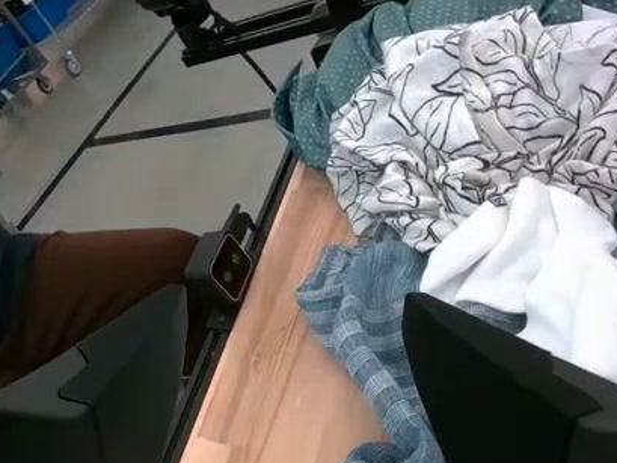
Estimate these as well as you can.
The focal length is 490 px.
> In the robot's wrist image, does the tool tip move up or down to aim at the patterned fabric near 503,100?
up
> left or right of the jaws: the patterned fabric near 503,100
right
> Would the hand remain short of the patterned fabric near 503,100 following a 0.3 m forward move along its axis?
nope
